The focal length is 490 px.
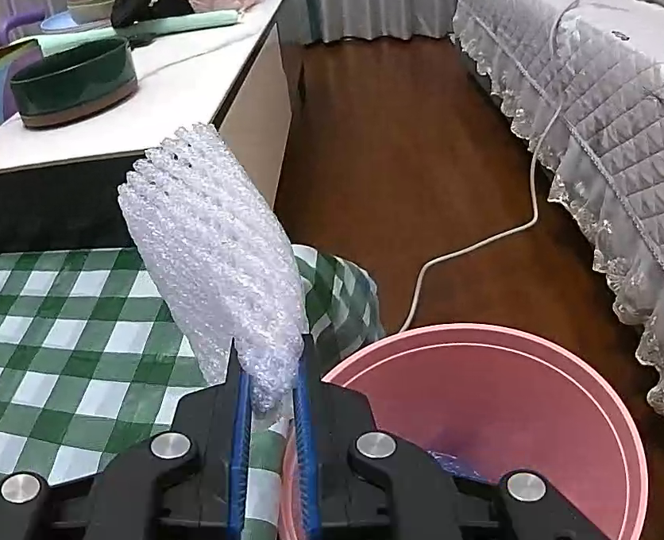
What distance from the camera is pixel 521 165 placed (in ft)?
3.629

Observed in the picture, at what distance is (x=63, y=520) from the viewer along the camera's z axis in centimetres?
6.1

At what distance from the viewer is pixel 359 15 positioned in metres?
1.969

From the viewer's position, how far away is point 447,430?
1.381ft

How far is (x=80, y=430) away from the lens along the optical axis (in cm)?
27.3

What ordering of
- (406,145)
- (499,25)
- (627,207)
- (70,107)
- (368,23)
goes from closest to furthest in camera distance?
(70,107)
(627,207)
(499,25)
(406,145)
(368,23)

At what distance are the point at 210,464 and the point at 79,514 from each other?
2.4cm

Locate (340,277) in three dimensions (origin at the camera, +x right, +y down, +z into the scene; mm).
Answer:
(8, 7, 457)

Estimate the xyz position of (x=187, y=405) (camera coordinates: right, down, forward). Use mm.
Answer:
(-29, 28, 93)

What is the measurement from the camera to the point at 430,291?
806 mm

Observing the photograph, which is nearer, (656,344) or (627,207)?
(656,344)

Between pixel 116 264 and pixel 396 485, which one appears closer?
pixel 396 485

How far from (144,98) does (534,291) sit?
670 millimetres

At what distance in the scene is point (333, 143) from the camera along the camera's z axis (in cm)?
125.6

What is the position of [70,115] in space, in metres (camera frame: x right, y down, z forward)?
(-0.260, -0.154, 0.420)

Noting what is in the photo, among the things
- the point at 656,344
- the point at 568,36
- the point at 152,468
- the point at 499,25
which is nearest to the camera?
the point at 152,468

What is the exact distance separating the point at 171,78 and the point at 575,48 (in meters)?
0.638

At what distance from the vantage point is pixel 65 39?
70.3 centimetres

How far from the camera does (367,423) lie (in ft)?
0.299

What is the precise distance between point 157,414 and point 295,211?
0.773m

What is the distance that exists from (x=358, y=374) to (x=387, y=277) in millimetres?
498

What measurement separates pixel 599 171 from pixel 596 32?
0.220 m

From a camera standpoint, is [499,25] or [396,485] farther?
[499,25]
